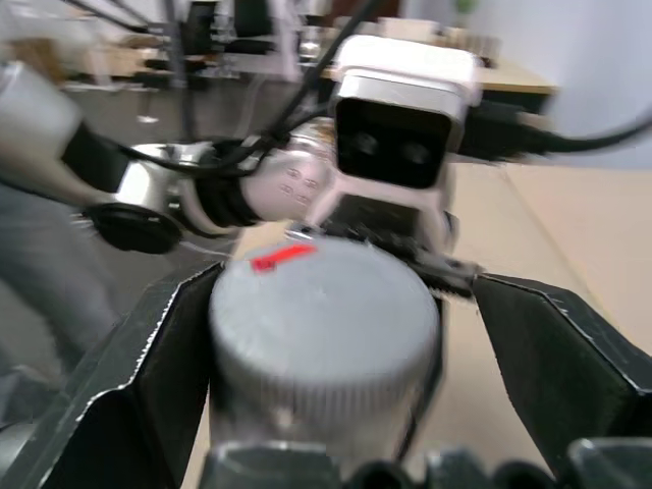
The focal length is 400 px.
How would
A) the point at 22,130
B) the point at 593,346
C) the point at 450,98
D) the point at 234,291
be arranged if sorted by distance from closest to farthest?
the point at 593,346 → the point at 234,291 → the point at 450,98 → the point at 22,130

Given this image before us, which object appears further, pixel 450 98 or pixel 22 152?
pixel 22 152

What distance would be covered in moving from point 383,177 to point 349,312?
81mm

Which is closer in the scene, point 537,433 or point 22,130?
point 537,433

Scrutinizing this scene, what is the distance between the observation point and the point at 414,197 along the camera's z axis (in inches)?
6.17

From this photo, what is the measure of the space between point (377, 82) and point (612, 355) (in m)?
0.10

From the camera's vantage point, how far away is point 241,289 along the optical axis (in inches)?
3.37

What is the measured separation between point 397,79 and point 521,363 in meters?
0.09

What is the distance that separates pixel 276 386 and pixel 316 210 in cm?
11.0

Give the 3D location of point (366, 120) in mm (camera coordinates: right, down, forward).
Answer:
(15, -41, 131)

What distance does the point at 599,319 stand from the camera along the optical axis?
2.67 inches

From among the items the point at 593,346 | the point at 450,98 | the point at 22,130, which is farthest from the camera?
the point at 22,130

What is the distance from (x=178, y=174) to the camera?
277mm

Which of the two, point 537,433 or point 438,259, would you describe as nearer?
point 537,433

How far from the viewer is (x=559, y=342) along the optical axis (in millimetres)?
69

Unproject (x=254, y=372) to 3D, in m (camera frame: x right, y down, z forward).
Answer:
(-0.012, 0.022, 0.071)

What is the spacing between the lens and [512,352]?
0.275 feet

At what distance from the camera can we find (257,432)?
0.08 metres

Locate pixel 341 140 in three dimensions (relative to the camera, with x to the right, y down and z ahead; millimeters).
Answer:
(8, -37, 143)

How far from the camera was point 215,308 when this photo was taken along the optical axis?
0.08 metres

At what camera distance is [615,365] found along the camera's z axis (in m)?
0.06

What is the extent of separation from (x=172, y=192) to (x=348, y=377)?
24.3 centimetres

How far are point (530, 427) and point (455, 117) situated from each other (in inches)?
3.42
